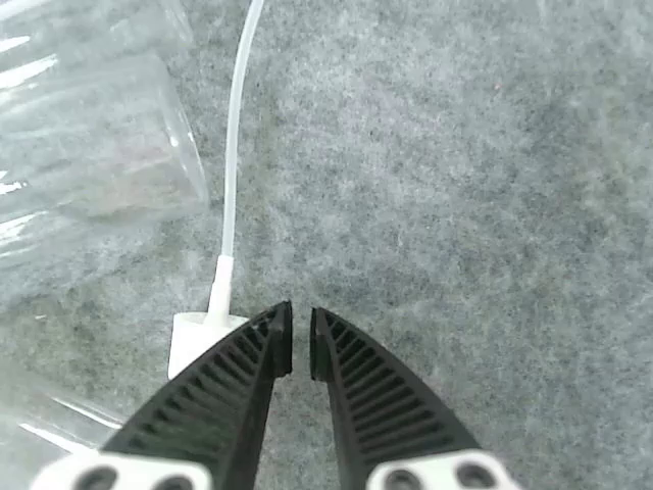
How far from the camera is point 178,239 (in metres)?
0.150

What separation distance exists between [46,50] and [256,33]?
0.071 meters

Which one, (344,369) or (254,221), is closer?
(344,369)

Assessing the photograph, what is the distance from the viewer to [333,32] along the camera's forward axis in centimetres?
15.8

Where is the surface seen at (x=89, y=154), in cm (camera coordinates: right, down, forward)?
(-8.1, -3.0, 15.1)

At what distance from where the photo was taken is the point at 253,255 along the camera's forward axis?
15.0 cm

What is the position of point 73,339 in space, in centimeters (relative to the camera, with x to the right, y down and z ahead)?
(-8.3, 2.9, 14.6)

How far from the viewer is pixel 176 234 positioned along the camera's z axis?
15.0cm

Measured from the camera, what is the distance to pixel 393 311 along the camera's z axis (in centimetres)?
14.9

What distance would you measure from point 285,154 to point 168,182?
3.9 cm

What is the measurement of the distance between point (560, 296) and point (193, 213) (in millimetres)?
123

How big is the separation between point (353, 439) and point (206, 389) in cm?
3.3

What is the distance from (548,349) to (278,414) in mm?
89

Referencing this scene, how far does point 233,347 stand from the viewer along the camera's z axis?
11.0 cm

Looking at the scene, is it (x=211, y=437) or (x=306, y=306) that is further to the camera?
(x=306, y=306)

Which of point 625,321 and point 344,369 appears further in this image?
point 625,321

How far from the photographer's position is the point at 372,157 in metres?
0.154

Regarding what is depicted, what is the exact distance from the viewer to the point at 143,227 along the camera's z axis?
0.150 m

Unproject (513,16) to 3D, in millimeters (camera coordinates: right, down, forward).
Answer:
(61, -79, 159)

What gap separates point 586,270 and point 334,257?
83 mm

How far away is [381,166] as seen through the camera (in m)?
0.154
